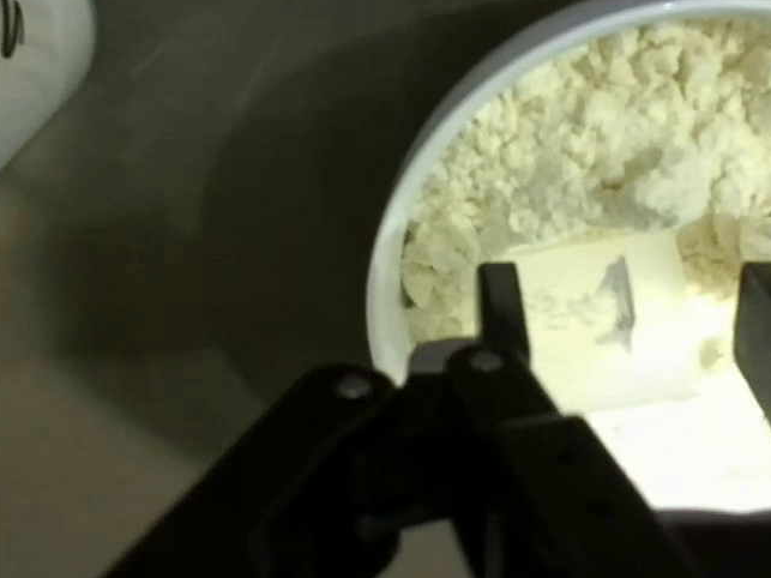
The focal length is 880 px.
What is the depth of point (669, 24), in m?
0.207
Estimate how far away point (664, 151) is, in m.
0.204
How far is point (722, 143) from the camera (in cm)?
20.9
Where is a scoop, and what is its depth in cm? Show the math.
Position in the image: (601, 284)
Edge pixels: (588, 238), (624, 406)
Span in the image = √((624 - 588)² + (406 - 238)²) = 172 px
Real span ≈ 4.3 cm
Depth = focal length × real span / span in the image = 880 × 4.3 / 172 = 22.0 cm
